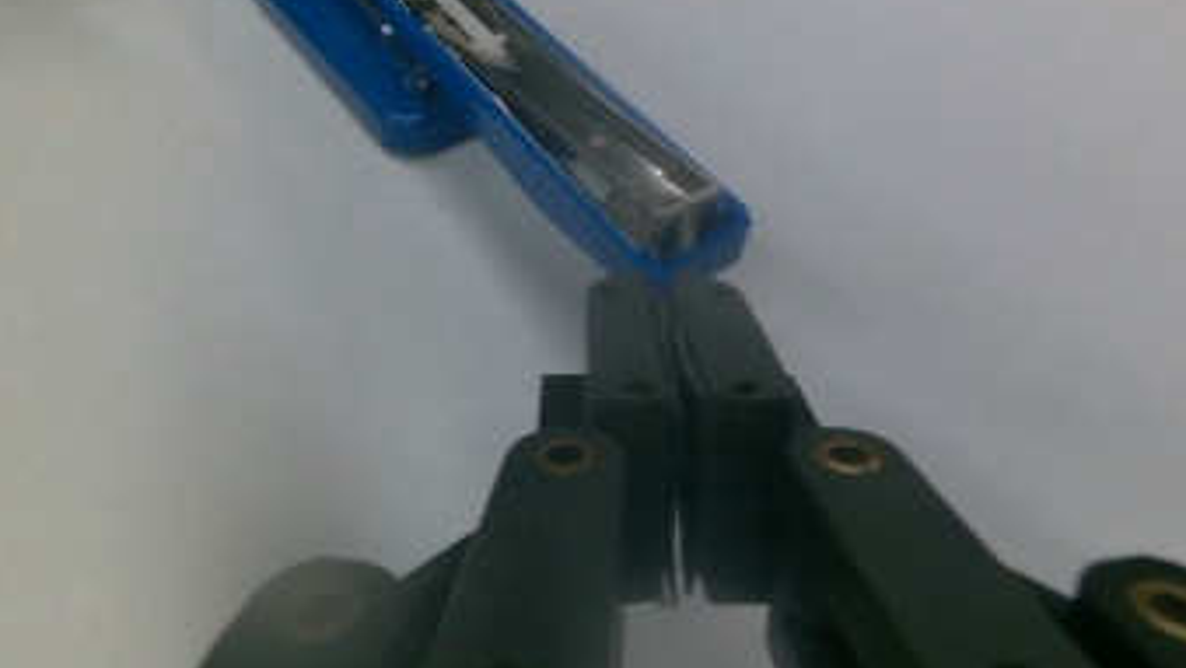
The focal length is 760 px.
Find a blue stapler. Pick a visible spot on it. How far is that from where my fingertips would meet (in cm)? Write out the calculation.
Where the fingertips would meet: pixel (650, 330), depth ≈ 11.2 cm
Blue stapler: pixel (446, 68), depth ≈ 17.2 cm
Forward = object depth − fingertip depth = 17.2 − 11.2 = 6.0 cm
Right of the fingertips ≈ -4.1 cm
Down from the fingertips ≈ -5.6 cm
Total distance = √(forward² + right² + down²) = √(6.0² + (-4.1)² + (-5.6)²) = 9.2 cm
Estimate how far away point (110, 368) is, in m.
0.155
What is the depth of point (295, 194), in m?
0.185
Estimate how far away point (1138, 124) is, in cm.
21.0
